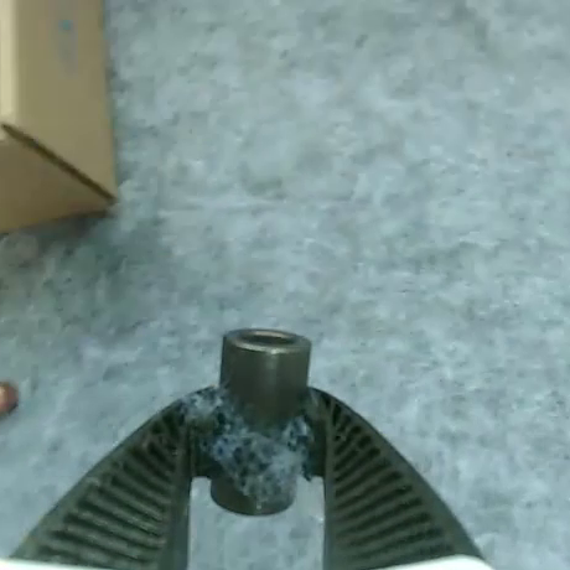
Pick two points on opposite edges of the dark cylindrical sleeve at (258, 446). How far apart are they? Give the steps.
True span ≈ 3.5 cm
Endpoints: (253, 514), (269, 331)
Span in the image = √((269 − 253)² + (514 − 331)²) = 184 px
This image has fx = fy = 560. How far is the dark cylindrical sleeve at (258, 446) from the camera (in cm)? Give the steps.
Depth = focal length × true span ÷ span in the image = 560 × 3.5 ÷ 184 = 10.7 cm
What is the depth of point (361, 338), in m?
0.161
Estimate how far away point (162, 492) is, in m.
0.093
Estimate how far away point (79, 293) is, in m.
0.185
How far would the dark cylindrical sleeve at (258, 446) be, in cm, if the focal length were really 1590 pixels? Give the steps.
Depth = focal length × true span ÷ span in the image = 1590 × 3.5 ÷ 184 = 30.2 cm
